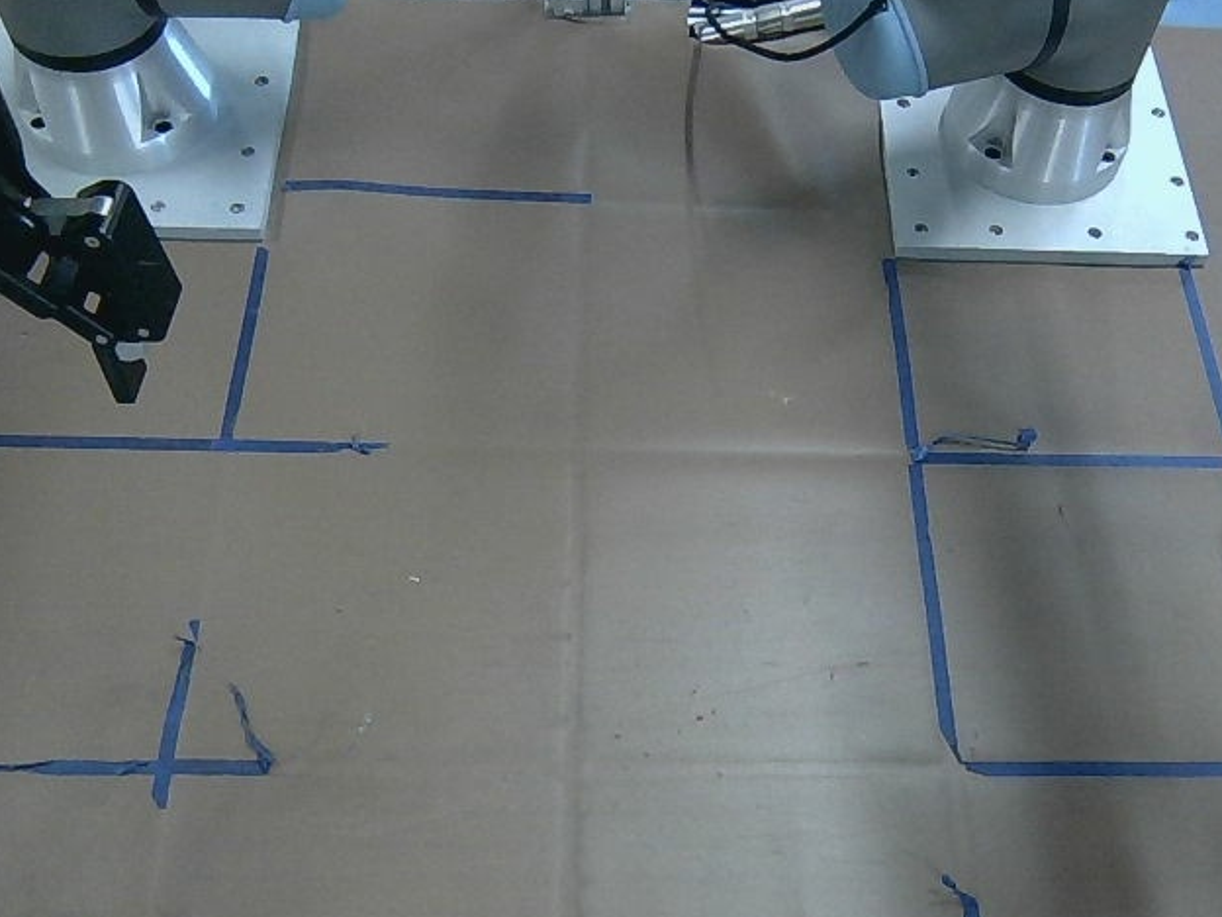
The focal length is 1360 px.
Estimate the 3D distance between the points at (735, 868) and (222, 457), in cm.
45.6
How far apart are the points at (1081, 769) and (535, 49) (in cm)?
74.7
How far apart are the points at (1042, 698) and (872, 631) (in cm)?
11.9
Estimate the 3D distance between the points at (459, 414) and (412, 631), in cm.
17.6
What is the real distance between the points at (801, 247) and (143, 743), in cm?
60.9
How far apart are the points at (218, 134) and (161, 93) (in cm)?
5.9
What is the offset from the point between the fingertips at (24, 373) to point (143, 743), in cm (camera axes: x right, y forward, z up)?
-5.6, 27.1, -19.2
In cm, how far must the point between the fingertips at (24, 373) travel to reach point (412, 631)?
35.9
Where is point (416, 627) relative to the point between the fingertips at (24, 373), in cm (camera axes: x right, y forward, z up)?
10.3, 32.3, -12.3
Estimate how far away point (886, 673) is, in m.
0.90
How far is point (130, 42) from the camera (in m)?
0.99
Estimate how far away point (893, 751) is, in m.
0.87
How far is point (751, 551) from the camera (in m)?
0.94
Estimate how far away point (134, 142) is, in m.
1.06
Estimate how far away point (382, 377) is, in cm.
99.5
